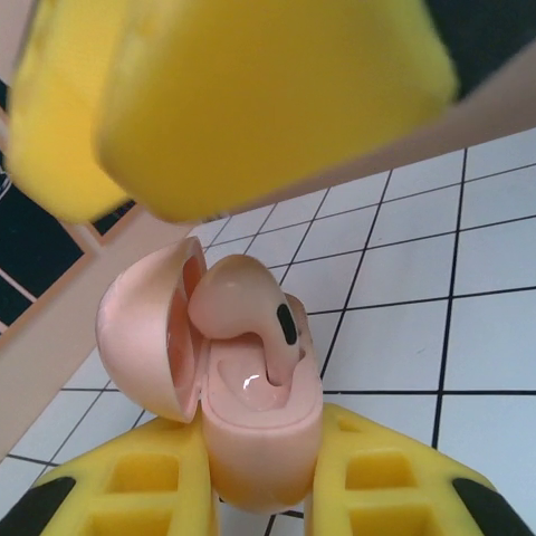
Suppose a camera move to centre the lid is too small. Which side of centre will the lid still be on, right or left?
left
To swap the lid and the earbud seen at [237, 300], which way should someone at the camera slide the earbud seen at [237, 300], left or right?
left
